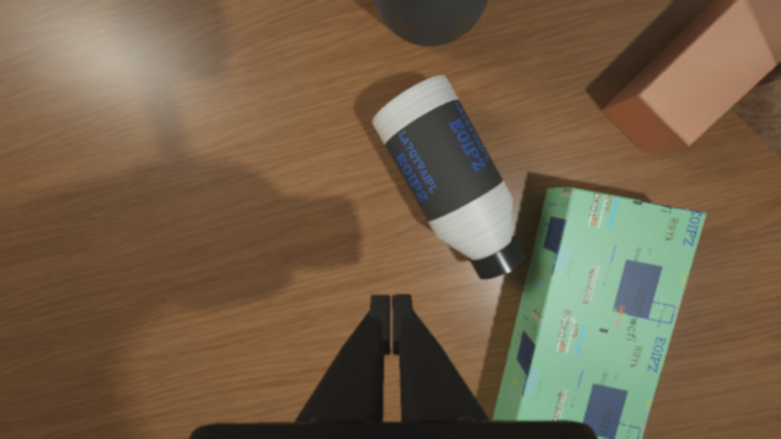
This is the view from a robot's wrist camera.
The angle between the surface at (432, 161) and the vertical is 73°.
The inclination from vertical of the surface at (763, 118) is 0°.
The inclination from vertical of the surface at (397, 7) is 2°.
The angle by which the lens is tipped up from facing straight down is 6°.
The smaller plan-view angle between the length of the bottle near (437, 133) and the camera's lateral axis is 60°.
